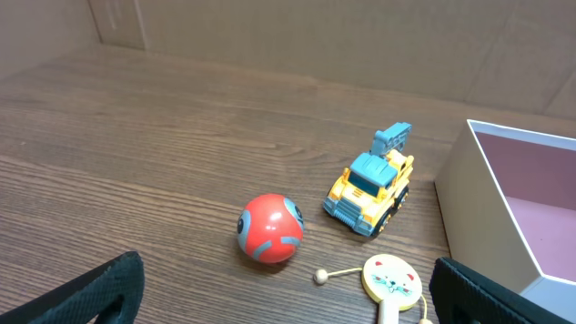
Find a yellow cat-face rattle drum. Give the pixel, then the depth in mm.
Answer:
(391, 280), 254 mm

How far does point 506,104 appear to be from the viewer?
22.03 inches

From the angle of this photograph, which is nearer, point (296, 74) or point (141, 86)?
point (141, 86)

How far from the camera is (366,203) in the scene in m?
0.28

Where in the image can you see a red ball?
[268,228]

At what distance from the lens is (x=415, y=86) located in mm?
571

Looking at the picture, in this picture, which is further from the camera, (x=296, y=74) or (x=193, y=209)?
(x=296, y=74)

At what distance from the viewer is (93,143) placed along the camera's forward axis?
1.250 ft

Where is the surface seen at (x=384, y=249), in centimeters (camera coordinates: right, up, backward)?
(9.6, -8.7, -29.1)

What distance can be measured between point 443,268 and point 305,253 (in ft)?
0.67

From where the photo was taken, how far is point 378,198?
0.28 meters

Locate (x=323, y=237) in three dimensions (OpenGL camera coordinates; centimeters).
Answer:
(3.6, -7.6, -29.6)

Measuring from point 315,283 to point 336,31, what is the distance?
1.472 ft

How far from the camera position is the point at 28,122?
40.4 cm

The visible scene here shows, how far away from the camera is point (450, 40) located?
1.678ft

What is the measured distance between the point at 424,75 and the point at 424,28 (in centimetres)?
8.7

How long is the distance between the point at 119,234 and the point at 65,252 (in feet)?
0.14

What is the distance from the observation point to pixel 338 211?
296 millimetres

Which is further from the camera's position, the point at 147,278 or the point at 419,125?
the point at 419,125

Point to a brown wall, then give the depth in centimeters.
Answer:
[315,35], 54.9 centimeters
